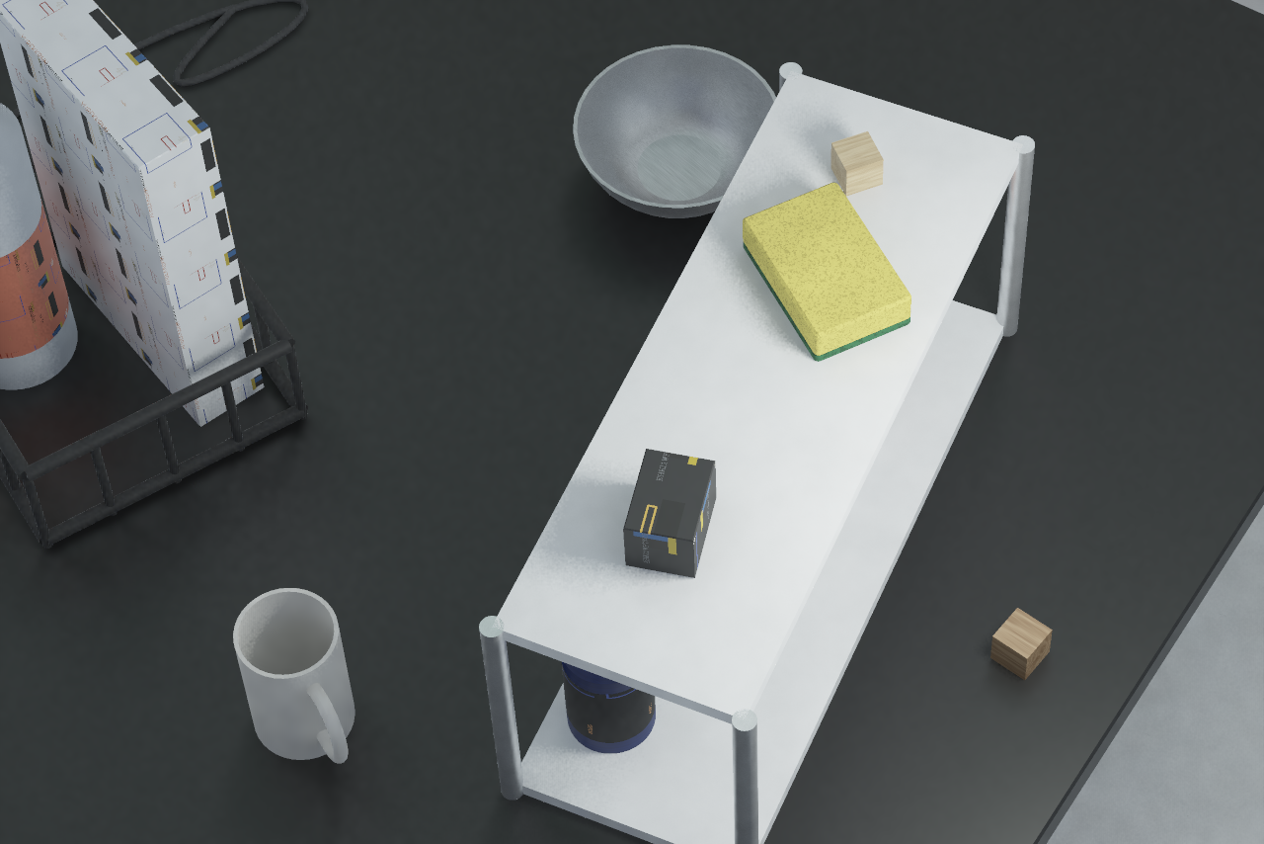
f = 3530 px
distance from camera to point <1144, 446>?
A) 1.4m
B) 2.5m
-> B
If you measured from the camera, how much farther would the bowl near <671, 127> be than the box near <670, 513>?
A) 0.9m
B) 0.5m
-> B
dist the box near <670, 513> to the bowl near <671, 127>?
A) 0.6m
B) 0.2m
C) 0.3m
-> A
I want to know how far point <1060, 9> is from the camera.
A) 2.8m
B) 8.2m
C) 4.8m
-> A
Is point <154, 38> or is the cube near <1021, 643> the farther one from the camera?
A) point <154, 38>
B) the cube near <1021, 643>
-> A
